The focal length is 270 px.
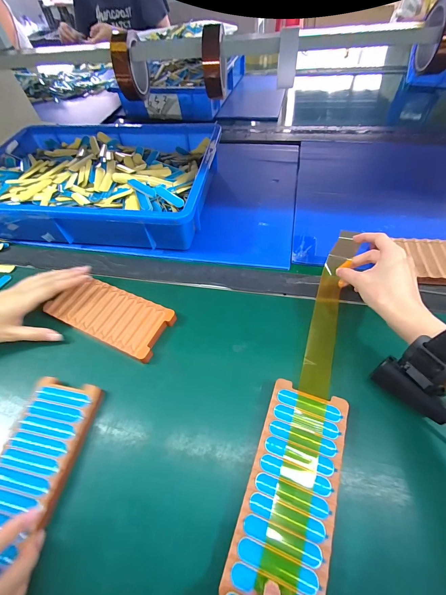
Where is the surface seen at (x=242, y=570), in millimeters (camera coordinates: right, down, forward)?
(15, 213, 210)

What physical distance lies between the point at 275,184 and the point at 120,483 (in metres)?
0.53

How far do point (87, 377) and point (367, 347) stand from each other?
1.116ft

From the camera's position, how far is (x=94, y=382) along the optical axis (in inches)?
12.84

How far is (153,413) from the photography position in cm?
29.4

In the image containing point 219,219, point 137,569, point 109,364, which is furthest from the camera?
point 219,219

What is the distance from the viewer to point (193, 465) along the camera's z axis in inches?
10.38

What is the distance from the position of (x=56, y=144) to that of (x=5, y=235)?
231 millimetres

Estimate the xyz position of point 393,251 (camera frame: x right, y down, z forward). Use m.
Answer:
(0.183, -0.049, 0.289)

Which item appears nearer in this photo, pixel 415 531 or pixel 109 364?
pixel 415 531

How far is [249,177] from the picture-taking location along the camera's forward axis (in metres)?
0.56

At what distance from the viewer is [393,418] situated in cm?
27.6

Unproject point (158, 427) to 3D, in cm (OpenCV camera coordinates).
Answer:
(-6.8, 13.8, 28.4)

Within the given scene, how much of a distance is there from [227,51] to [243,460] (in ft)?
2.03

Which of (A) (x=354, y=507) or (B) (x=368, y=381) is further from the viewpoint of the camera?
(B) (x=368, y=381)

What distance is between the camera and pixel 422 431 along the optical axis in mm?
270

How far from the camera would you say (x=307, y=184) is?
530 mm

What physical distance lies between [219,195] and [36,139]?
45.4 centimetres

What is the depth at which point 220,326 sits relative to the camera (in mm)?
350

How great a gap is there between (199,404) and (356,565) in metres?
0.18

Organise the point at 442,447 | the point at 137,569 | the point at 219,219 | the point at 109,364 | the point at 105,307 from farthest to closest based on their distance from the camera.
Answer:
the point at 219,219 > the point at 105,307 > the point at 109,364 > the point at 442,447 > the point at 137,569

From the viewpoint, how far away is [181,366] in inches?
12.75

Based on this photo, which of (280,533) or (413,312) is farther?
(413,312)
